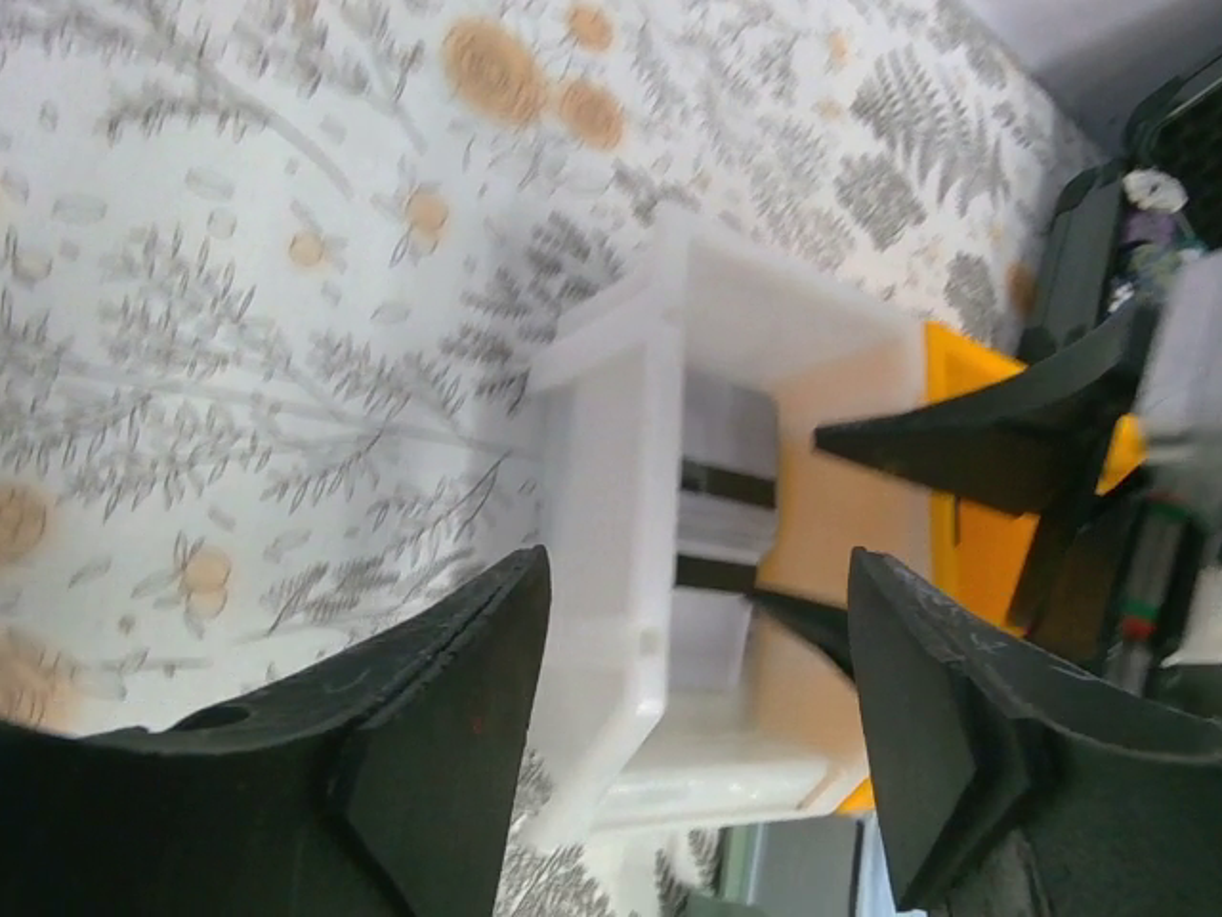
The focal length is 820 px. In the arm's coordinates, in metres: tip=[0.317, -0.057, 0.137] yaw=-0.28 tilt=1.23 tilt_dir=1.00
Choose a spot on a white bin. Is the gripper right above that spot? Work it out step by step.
White bin: pixel (667, 759)
Spot straight below the gripper: (429, 611)
Offset right in the picture ≈ 0.063 m
Offset up in the picture ≈ -0.043 m
Picture right, in the arm's axes = (cos(yaw), sin(yaw)) = (cos(-0.28), sin(-0.28)) = (0.961, -0.276)
Picture up, in the arm's axes = (-sin(yaw), cos(yaw)) = (0.276, 0.961)
Move = offset right × picture right + offset up × picture up = 0.063 × (0.961, -0.276) + (-0.043) × (0.276, 0.961) = (0.049, -0.059) m
Goal = tip + move = (0.317, -0.057) + (0.049, -0.059) = (0.366, -0.116) m
Length of the move = √(0.049² + (-0.059)²) = 0.077 m
Lined up (within 0.02 m)? 0.077 ≥ 0.02, so no
